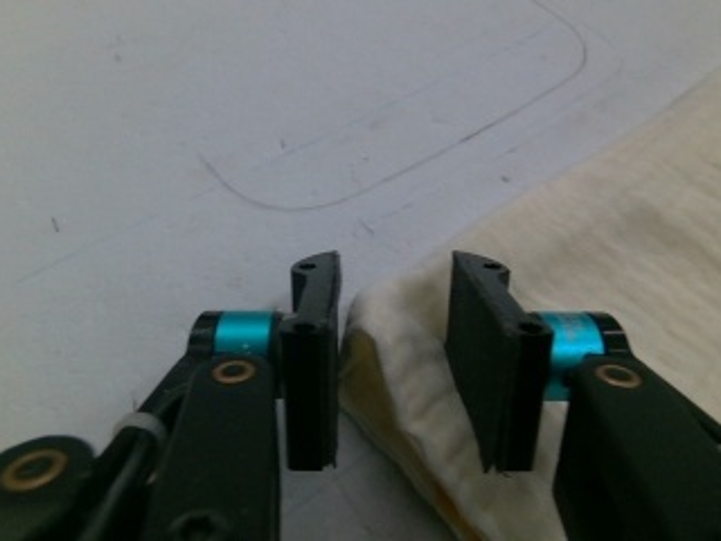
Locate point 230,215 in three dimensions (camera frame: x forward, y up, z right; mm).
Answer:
(132, 15, -35)

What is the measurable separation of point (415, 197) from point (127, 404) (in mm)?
89

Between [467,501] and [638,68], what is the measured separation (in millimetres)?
165

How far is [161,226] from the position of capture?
0.129 meters

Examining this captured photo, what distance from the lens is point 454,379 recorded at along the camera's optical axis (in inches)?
3.64

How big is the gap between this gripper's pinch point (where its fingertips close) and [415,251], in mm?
21

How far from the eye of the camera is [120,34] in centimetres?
17.2

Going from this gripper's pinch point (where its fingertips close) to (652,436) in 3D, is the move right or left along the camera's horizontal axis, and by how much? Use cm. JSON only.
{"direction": "right", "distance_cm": 2.8}

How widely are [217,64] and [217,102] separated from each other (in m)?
0.020

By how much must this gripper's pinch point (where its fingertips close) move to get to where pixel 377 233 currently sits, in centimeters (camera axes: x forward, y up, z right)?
(1.7, 1.7, -0.2)

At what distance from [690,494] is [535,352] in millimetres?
25

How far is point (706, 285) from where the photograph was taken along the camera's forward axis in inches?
4.98

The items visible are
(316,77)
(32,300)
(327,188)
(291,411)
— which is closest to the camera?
(291,411)

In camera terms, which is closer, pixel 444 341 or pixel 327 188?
pixel 444 341

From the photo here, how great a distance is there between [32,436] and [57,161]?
8.0cm

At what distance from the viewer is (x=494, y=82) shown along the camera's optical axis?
0.167m

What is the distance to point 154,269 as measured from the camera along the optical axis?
122 mm

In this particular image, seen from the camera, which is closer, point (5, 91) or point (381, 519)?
point (381, 519)

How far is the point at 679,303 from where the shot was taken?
4.85 inches

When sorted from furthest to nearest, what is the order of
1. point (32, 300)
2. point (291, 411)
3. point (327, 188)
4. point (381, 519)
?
point (327, 188) > point (32, 300) > point (381, 519) > point (291, 411)

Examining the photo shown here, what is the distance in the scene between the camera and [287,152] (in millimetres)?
145

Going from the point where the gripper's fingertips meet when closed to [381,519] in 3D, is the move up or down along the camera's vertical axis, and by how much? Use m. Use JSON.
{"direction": "down", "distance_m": 0.041}

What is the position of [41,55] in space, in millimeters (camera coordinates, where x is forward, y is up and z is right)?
(165, 74, -110)

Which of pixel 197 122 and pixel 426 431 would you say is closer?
pixel 426 431

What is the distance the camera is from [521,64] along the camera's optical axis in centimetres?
17.2

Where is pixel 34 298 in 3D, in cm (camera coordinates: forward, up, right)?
(11.6, -0.7, -7.9)

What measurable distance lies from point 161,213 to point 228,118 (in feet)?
0.132
